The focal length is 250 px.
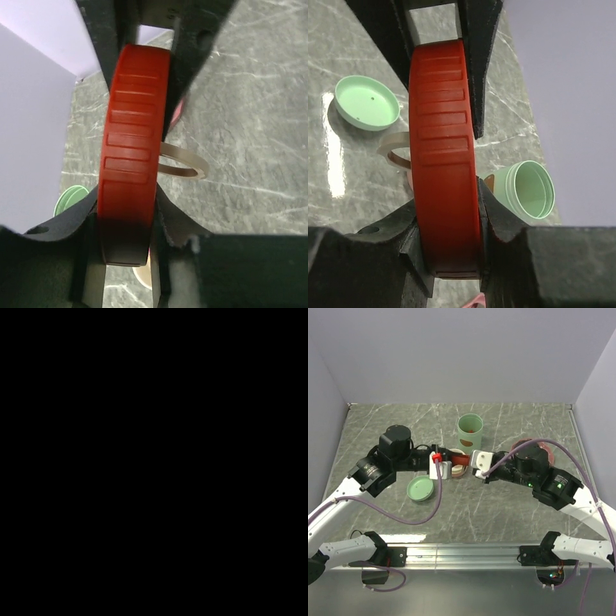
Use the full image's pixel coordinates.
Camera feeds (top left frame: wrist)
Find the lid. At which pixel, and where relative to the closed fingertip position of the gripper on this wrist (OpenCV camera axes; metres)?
(132, 154), offset (0.006, -0.019, -0.059)

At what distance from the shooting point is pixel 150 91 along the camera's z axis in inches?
3.83

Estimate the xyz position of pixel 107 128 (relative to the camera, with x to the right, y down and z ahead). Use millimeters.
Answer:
(-17, -9, 91)

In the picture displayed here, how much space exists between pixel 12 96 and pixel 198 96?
0.518 metres

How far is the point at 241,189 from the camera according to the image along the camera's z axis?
1.452 feet

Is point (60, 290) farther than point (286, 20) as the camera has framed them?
No

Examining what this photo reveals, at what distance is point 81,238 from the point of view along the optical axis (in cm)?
7.1

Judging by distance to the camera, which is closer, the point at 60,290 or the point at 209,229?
the point at 60,290

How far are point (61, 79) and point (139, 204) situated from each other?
87.7cm

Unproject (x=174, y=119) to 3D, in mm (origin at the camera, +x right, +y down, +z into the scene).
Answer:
(44, -75, 553)

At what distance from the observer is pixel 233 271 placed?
0.101 ft

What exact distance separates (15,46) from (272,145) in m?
0.754

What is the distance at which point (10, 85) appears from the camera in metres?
0.689

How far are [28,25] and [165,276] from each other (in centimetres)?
85.6

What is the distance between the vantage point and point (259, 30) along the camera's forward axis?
0.528m

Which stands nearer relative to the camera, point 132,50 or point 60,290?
point 60,290

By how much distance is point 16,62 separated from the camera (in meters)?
0.724

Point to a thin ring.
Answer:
[183, 171]

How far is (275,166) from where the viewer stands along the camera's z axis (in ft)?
1.387
